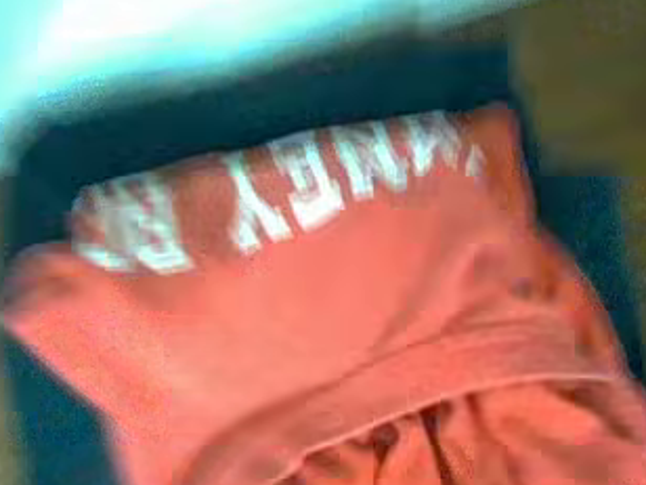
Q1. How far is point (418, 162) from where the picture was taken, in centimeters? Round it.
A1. 27 cm

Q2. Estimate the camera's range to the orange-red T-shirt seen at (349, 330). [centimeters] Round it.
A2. 26 cm

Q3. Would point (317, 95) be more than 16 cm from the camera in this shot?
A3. Yes

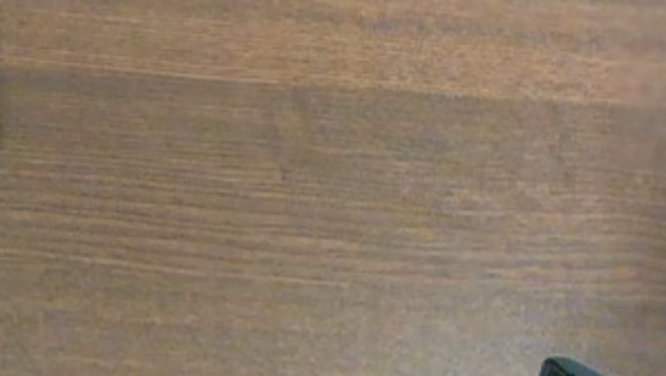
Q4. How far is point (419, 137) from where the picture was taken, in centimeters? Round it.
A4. 41 cm

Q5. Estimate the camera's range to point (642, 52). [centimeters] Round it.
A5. 45 cm

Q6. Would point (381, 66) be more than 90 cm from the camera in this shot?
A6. No

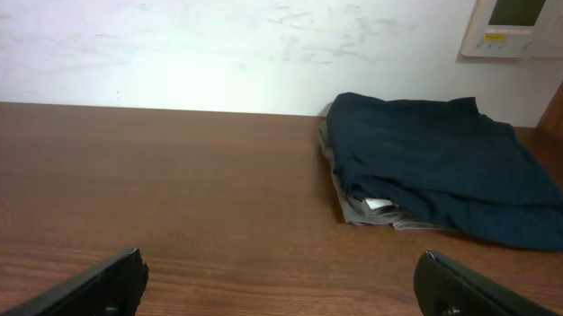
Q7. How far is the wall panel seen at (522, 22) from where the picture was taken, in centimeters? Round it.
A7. 50 cm

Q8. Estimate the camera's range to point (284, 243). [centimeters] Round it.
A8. 32 cm

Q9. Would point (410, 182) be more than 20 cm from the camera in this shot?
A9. Yes

